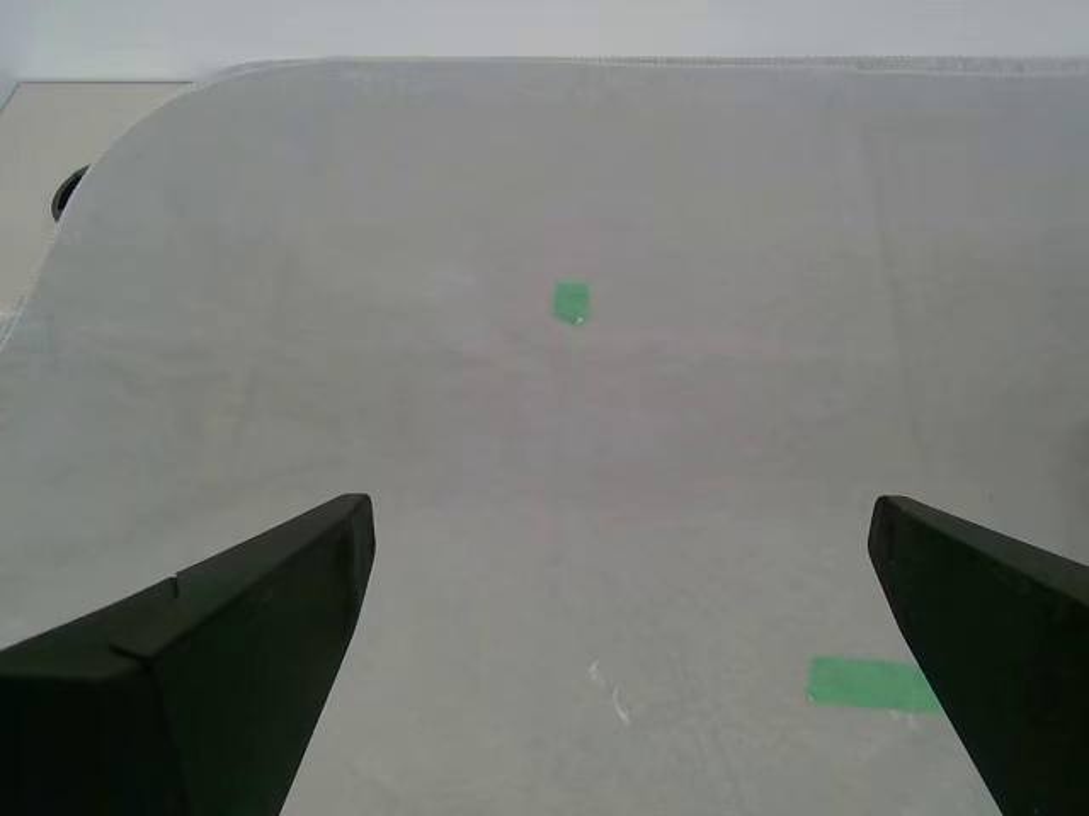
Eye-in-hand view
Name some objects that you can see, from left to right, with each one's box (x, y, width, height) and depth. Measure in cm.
black round object: [51, 167, 37, 54], 42.9 cm
green tape piece: [553, 282, 37, 43], 36.9 cm

